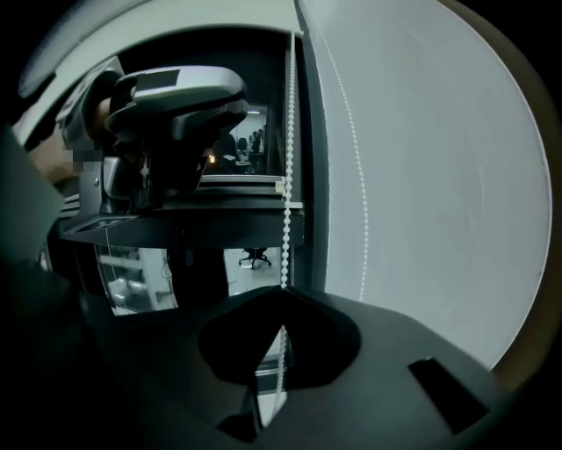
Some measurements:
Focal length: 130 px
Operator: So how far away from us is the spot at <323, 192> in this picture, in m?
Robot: 0.217m
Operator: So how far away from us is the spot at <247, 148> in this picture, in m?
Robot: 0.228m
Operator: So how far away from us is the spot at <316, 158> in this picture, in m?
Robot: 0.212m
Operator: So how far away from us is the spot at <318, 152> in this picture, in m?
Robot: 0.211m
